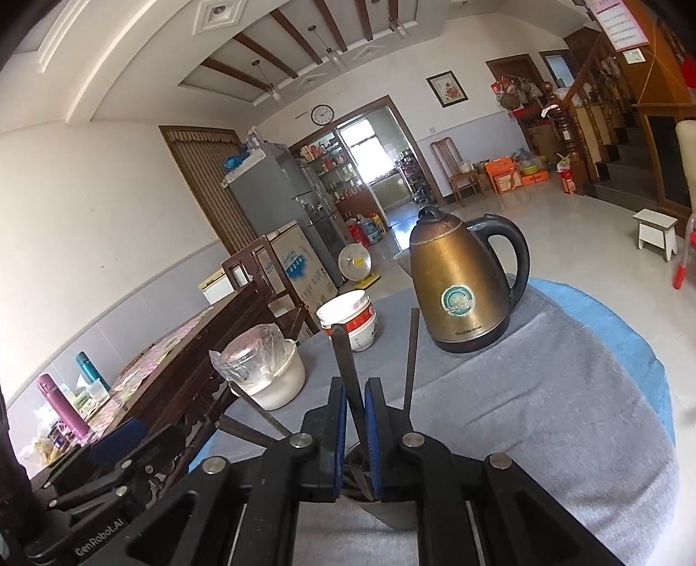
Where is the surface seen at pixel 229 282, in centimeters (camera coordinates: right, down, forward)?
(-78.2, -1.3, 176.6)

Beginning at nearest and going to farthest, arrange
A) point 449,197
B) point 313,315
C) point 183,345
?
point 183,345 < point 313,315 < point 449,197

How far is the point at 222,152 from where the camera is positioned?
3056mm

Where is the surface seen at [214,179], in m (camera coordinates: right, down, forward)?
(-1.440, -1.150, 2.712)

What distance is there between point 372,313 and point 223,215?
8.374 feet

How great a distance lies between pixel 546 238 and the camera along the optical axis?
1769mm

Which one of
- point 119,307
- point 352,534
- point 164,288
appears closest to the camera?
point 352,534

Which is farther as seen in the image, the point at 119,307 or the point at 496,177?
the point at 496,177

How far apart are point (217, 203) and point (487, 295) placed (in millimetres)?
2840

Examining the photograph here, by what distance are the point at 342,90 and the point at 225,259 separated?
3295mm

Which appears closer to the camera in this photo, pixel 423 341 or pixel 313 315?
pixel 423 341

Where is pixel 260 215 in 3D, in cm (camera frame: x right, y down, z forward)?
(-94.6, -74.5, 294.8)

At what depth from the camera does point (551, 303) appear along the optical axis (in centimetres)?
40.0

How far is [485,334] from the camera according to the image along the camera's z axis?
0.406 metres

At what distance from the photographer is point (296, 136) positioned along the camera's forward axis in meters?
4.169

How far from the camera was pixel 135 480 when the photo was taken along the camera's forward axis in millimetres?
86

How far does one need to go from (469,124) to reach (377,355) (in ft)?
14.694

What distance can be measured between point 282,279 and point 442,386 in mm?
1401

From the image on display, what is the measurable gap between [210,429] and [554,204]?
316.6cm

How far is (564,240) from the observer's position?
5.255 feet

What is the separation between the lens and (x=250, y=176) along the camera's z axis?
2.780 metres

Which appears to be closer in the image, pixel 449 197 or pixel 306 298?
pixel 306 298

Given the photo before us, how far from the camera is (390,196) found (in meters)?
4.617
